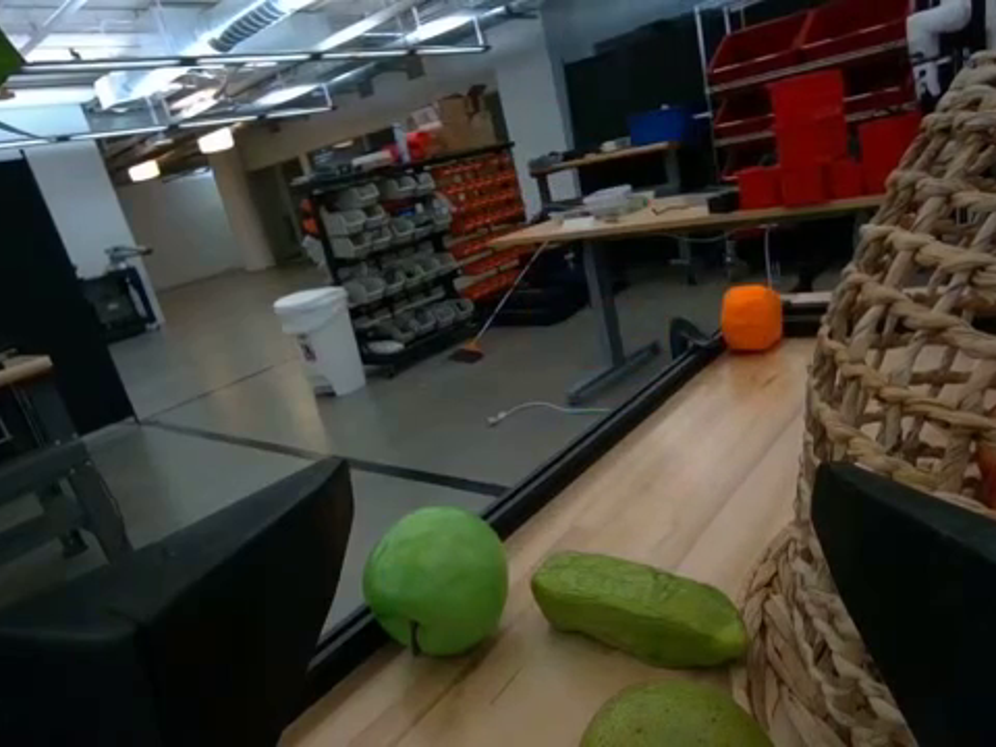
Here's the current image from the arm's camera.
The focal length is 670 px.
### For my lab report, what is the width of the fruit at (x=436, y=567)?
I'd put it at 7.9 centimeters.

